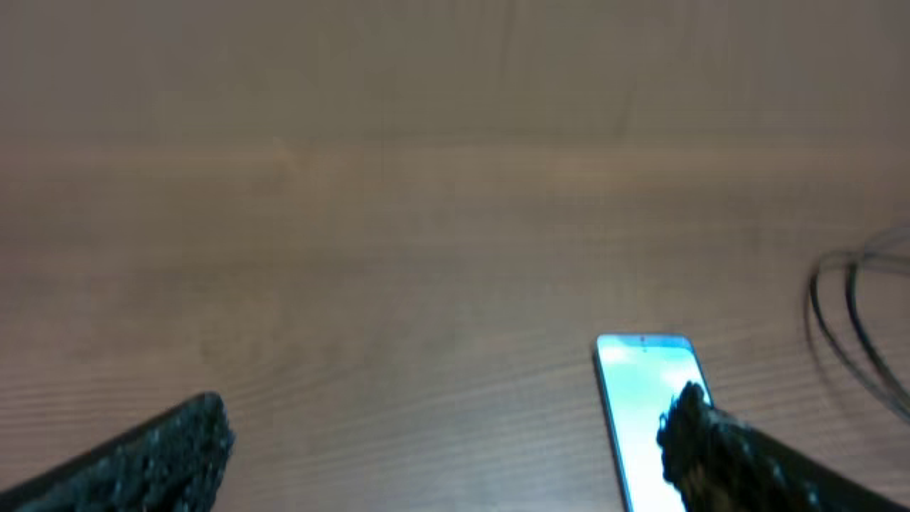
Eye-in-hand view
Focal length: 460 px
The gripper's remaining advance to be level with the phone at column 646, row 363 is 20.0 cm.
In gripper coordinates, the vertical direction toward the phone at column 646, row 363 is down.
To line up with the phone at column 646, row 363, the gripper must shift right.
